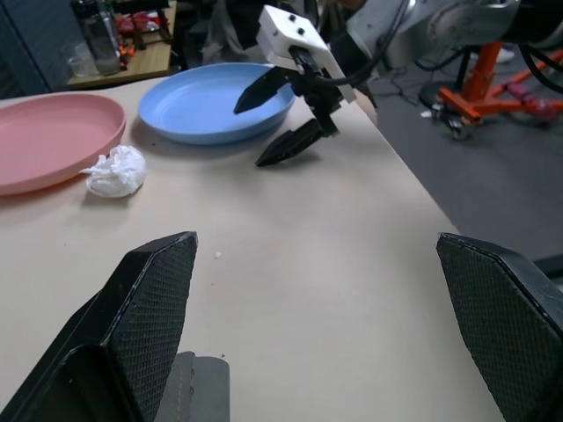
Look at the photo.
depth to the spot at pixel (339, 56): 31.2 cm.
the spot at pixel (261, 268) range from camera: 25.5 cm.
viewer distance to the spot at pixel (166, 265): 8.1 cm.
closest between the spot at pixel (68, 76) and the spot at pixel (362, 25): The spot at pixel (362, 25).
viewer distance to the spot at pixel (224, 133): 36.4 cm.
